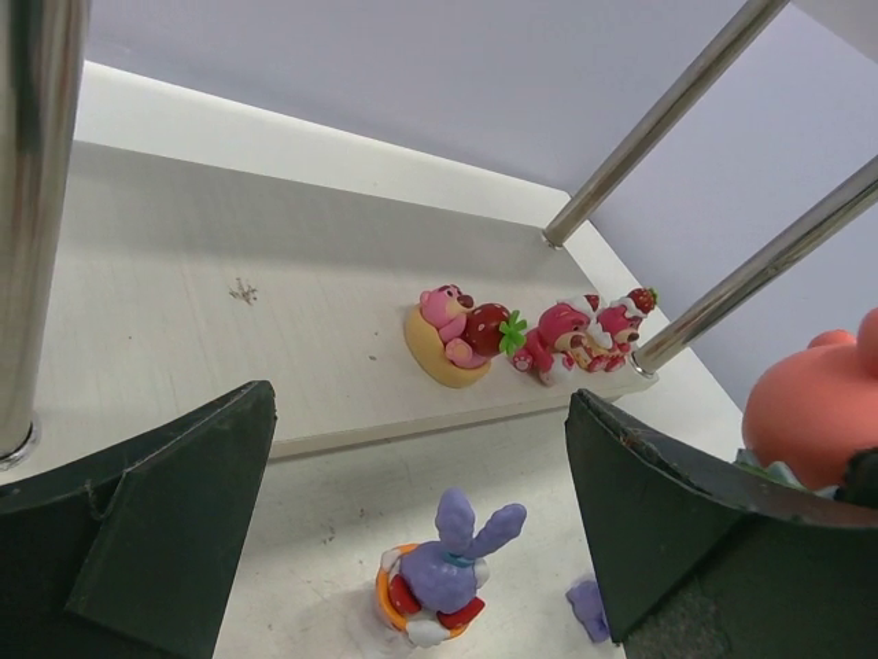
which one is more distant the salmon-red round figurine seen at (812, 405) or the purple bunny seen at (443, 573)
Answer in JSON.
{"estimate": "purple bunny"}
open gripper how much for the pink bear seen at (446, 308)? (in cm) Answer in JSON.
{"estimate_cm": 2.8}
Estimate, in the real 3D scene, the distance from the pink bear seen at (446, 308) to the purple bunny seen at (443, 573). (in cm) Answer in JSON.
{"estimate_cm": 14.8}
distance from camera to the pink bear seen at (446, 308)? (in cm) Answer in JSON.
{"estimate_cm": 32.4}
